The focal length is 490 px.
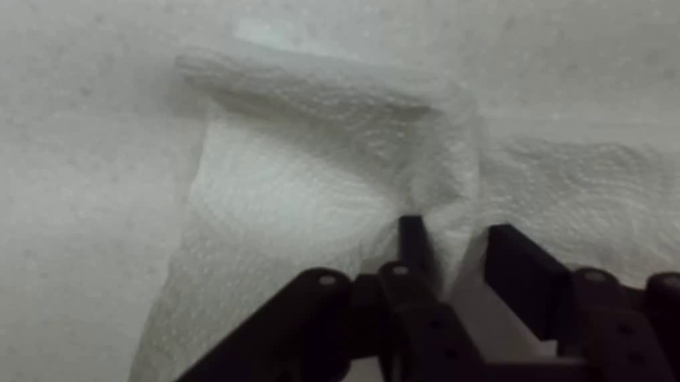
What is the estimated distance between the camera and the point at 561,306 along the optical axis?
0.370 feet

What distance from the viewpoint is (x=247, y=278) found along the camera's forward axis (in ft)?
0.586

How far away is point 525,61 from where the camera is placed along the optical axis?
0.145 meters

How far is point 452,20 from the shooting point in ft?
0.473

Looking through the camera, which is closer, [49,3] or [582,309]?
[582,309]

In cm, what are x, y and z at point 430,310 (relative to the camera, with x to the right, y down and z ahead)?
(1.9, 2.5, 10.1)

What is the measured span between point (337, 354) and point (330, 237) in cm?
5.6

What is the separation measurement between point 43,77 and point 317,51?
0.092 meters

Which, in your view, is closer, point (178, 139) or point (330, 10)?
point (330, 10)

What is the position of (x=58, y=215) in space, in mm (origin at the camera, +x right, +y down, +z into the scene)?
(-103, 9, 187)

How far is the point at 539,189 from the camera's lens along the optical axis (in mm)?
152

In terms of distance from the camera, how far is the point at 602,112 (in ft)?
0.480

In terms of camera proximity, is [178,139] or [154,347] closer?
[178,139]

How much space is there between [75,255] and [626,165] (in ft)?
0.639

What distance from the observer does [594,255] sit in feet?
0.511

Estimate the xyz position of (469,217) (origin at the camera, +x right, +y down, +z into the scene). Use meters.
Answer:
(0.042, 0.009, 0.155)

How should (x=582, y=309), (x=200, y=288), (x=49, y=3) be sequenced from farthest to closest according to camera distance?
(x=200, y=288), (x=49, y=3), (x=582, y=309)

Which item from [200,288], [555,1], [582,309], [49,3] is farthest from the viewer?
[200,288]

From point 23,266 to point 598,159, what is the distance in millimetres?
210

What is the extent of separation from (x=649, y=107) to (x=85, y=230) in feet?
0.646

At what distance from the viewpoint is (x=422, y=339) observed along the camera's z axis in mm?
92

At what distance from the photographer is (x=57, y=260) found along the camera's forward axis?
193 millimetres

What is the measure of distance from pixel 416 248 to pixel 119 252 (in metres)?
0.115
